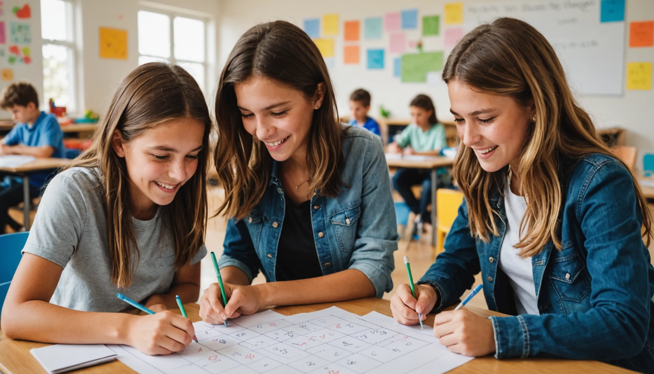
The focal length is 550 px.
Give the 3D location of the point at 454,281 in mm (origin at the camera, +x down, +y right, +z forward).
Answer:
(209, 282, 1229)

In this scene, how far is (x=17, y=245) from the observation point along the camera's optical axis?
57.1 inches

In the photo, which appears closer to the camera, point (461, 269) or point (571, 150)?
point (571, 150)

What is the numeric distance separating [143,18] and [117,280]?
681 centimetres

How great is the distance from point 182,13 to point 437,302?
7.51 metres

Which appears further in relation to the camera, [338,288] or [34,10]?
[34,10]

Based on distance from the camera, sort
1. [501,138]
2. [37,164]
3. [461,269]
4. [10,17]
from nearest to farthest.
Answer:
[501,138] < [461,269] < [37,164] < [10,17]

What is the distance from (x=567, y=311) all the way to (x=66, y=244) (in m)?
1.01

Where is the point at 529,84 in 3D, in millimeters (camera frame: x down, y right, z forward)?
(-195, 385, 1057)

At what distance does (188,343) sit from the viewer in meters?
0.92

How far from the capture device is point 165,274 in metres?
1.34

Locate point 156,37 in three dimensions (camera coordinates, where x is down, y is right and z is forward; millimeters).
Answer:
(-2017, -2307, 7508)

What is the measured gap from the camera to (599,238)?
3.20ft

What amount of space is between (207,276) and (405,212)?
6.03 ft

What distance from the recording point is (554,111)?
107cm

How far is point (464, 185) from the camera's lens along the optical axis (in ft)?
4.22

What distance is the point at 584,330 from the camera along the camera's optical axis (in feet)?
2.96

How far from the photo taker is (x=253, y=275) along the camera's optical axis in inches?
59.4

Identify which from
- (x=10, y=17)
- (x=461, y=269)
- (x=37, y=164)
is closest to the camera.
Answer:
(x=461, y=269)

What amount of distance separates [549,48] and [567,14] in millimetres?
5156

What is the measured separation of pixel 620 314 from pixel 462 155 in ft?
1.64

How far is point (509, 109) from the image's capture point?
1078 mm

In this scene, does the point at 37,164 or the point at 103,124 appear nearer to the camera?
the point at 103,124
